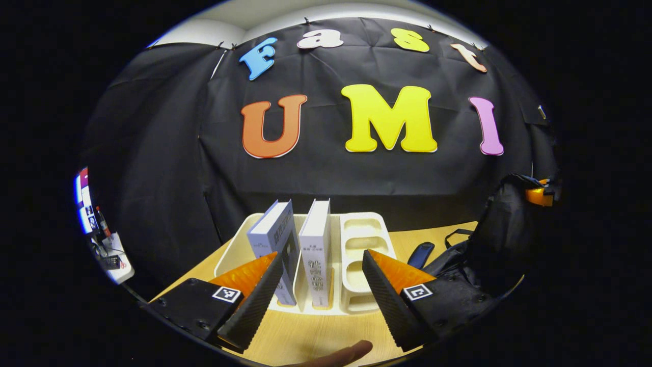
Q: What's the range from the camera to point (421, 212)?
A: 21.4 in
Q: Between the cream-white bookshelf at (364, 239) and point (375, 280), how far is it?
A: 8.6 in
